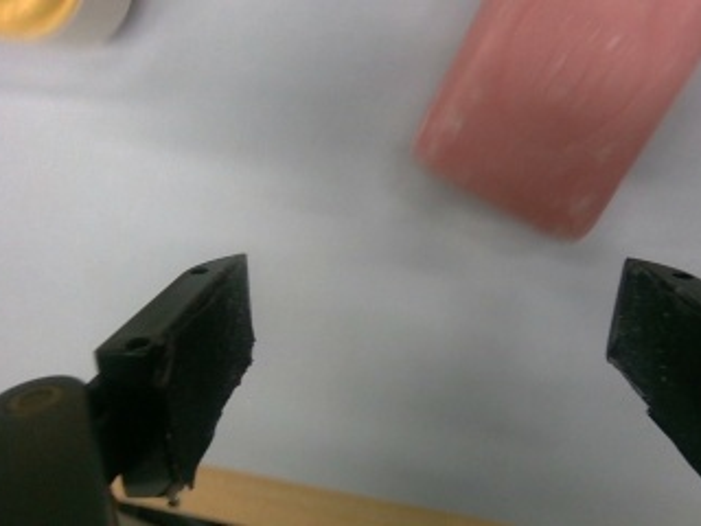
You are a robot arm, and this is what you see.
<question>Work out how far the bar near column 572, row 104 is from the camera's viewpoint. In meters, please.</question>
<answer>0.107 m.</answer>
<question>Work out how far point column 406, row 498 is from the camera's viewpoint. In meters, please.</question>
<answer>0.180 m.</answer>
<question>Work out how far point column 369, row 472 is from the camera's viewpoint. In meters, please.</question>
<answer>0.180 m.</answer>
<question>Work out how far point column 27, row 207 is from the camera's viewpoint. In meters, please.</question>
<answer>0.183 m.</answer>
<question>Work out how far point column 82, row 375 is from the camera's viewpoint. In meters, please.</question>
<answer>0.197 m.</answer>
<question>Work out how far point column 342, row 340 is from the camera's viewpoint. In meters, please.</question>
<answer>0.169 m.</answer>
